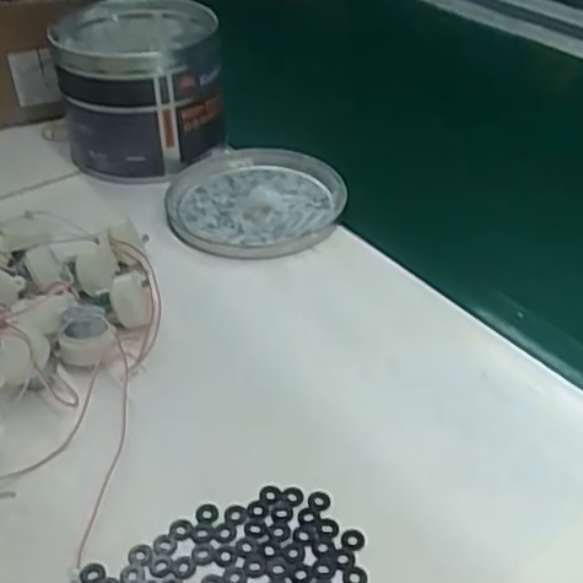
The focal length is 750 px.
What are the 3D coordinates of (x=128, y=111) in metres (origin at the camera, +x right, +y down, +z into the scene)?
(-0.118, -0.131, 0.541)

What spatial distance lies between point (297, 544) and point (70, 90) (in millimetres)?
369

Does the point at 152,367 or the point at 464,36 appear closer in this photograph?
the point at 152,367

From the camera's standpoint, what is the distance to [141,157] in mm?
563

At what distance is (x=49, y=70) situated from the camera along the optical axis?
0.60 meters

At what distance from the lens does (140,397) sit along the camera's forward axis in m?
0.41

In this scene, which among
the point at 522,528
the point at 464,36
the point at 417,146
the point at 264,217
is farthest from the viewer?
the point at 417,146

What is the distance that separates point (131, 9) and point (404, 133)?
73.4cm

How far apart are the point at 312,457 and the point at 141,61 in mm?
306

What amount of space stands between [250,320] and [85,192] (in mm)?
200

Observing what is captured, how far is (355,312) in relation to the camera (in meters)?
0.45

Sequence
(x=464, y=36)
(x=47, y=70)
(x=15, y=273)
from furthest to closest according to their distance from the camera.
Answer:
1. (x=464, y=36)
2. (x=47, y=70)
3. (x=15, y=273)

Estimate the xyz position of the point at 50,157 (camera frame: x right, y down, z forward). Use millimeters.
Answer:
(-198, -110, 612)

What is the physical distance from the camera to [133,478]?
1.195 feet

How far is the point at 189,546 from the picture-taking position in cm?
33.2

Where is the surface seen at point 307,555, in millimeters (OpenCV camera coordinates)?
(7, 117, 329)

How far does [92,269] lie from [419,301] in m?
0.20

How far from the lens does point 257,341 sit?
17.53 inches

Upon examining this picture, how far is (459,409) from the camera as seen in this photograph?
1.305 feet

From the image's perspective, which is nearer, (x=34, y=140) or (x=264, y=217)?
(x=264, y=217)

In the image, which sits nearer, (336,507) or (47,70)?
(336,507)

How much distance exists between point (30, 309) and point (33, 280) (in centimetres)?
4.0

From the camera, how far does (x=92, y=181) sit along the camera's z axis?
582 mm
